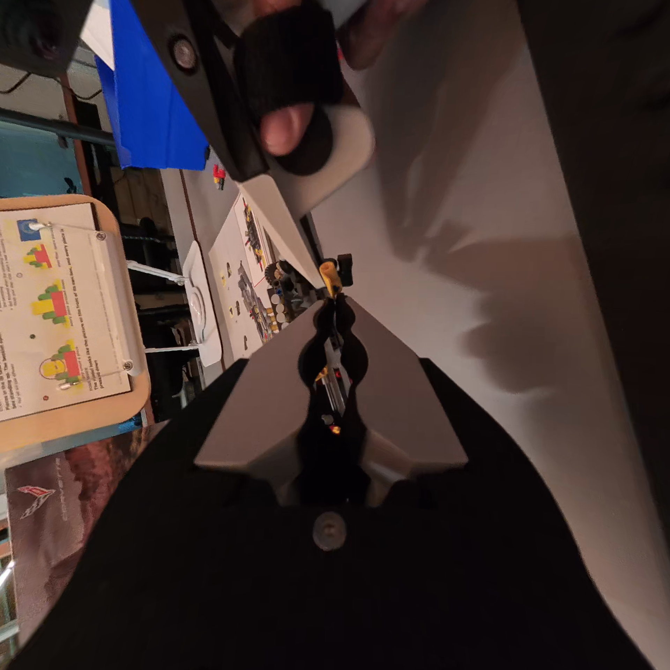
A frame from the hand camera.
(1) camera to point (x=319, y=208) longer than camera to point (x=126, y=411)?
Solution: Nope.
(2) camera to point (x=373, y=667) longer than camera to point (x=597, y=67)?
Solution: Nope.
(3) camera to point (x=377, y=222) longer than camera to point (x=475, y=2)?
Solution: Yep.
